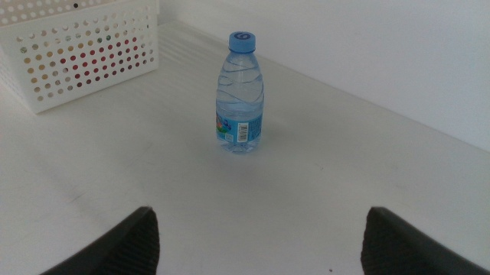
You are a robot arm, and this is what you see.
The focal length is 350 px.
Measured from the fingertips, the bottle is 31.6 cm away.
